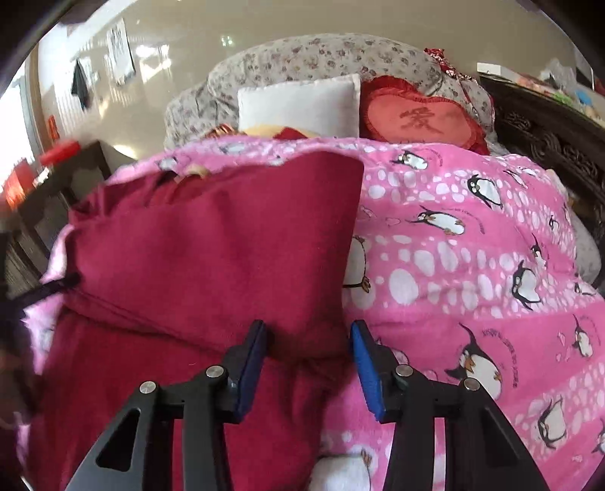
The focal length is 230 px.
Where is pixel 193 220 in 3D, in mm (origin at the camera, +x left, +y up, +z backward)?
(93, 41, -178)

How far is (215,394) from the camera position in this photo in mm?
67

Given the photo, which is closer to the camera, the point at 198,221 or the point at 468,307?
the point at 468,307

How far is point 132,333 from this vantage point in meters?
0.163

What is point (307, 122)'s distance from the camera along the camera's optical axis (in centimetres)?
56.3

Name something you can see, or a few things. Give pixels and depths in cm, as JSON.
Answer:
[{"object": "white pillow", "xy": [302, 103], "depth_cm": 55.7}]

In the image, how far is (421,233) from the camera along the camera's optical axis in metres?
0.162

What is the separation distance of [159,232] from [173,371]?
123mm

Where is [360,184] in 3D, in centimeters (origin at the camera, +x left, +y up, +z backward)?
(-4.0, 5.9, -15.4)

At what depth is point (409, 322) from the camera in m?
0.120

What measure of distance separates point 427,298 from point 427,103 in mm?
734

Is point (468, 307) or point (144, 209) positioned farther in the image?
point (144, 209)

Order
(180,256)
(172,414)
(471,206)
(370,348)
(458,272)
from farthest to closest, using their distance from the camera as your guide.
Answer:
(471,206) → (180,256) → (458,272) → (370,348) → (172,414)

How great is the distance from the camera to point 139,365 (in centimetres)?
14.3

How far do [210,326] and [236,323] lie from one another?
20 mm

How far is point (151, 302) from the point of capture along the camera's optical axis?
0.508ft

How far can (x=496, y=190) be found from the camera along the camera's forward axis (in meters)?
0.204

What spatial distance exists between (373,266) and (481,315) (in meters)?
0.092
